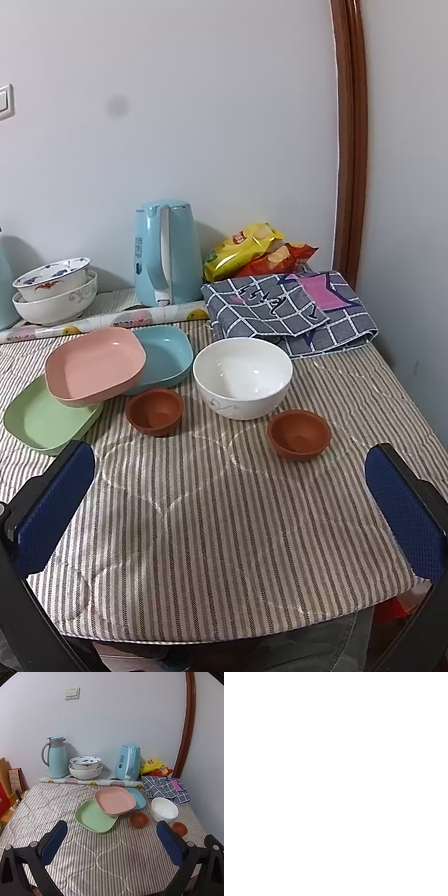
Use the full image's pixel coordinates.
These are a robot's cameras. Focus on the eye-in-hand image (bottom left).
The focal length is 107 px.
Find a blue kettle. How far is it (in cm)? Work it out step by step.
Position in the image: (128, 765)
Endpoints: (117, 760), (140, 765)
Apparent size = √((140 - 117)² + (765 - 760)²) = 24 px
Actual size ≈ 13.3 cm
Distance from the camera = focal length · actual size / apparent size = 107 · 13.3 / 24 = 59.3 cm
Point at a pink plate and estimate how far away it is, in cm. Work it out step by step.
Position in the image: (115, 800)
Endpoints: (99, 806), (132, 795)
Apparent size = √((132 - 99)² + (806 - 795)²) = 35 px
Actual size ≈ 13.7 cm
Distance from the camera = focal length · actual size / apparent size = 107 · 13.7 / 35 = 41.9 cm
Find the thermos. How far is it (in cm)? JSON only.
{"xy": [55, 757], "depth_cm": 51.3}
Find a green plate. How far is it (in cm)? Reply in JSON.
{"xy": [93, 819], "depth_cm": 37.4}
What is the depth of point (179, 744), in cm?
64.2
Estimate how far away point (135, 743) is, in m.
0.641
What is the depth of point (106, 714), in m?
0.524
